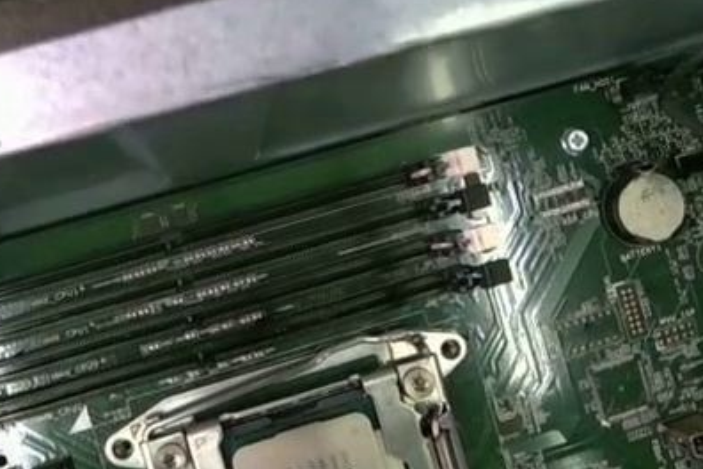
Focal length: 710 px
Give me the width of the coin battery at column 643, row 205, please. ~2.4 centimetres
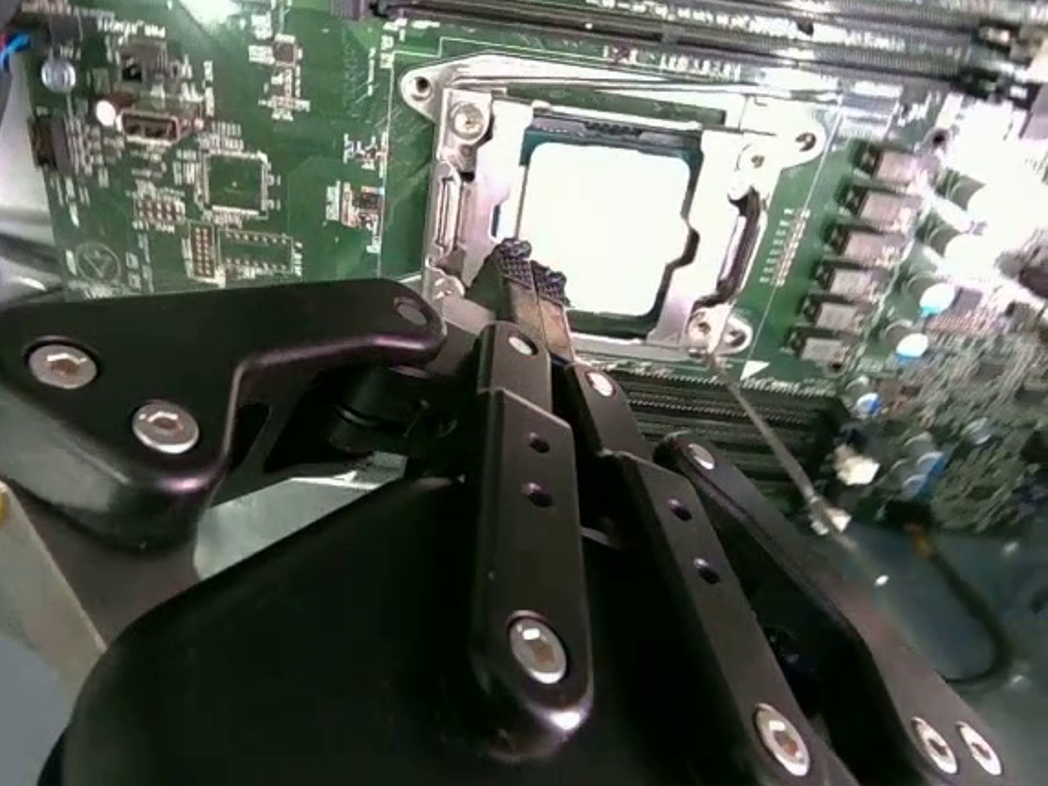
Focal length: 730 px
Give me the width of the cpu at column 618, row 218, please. ~4.1 centimetres
